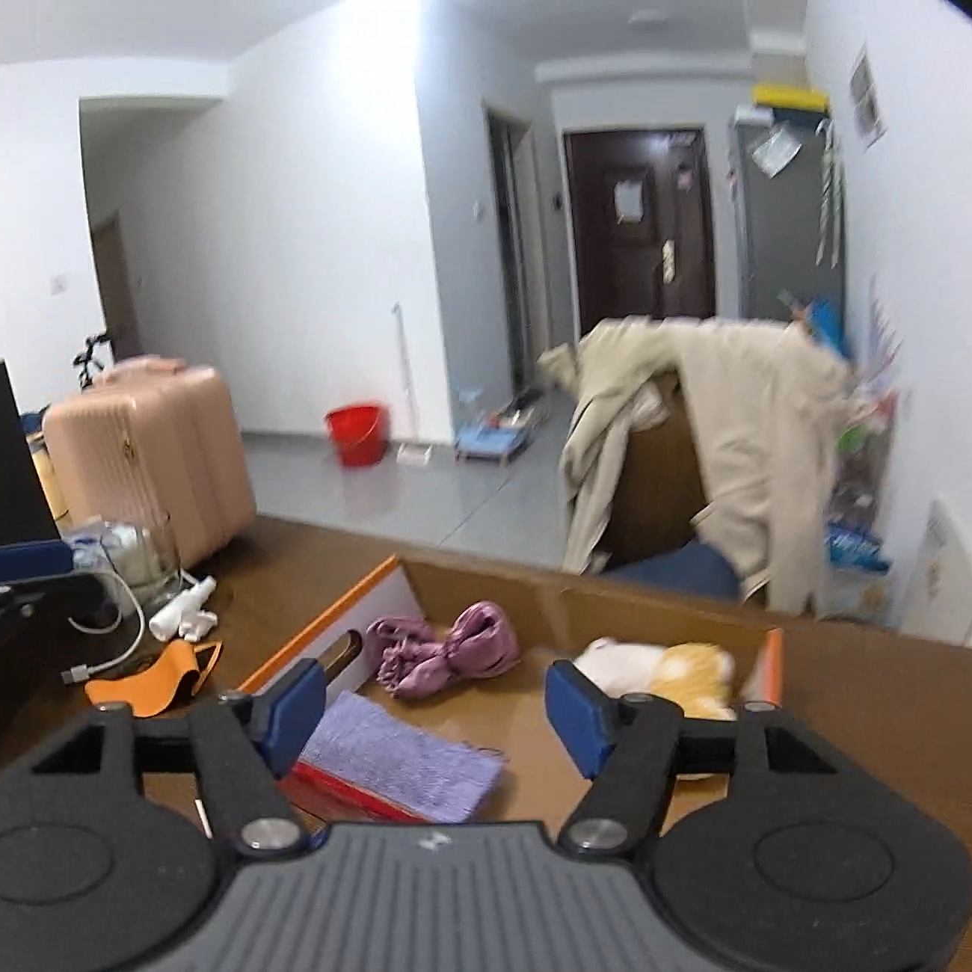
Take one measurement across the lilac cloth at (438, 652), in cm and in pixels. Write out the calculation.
Actual size ≈ 10.7 cm
Edge pixels: (381, 662), (516, 639)
Size in pixels = √((516 − 381)² + (662 − 639)²) = 137 px
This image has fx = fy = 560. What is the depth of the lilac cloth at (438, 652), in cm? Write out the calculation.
Distance from the camera = focal length × actual size / size in pixels = 560 × 10.7 / 137 = 43.7 cm
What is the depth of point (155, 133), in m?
2.774
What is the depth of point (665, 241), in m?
3.665
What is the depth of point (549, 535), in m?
2.167
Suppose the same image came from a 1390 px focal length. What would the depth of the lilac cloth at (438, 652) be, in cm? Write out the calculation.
Distance from the camera = focal length × actual size / size in pixels = 1390 × 10.7 / 137 = 108.6 cm
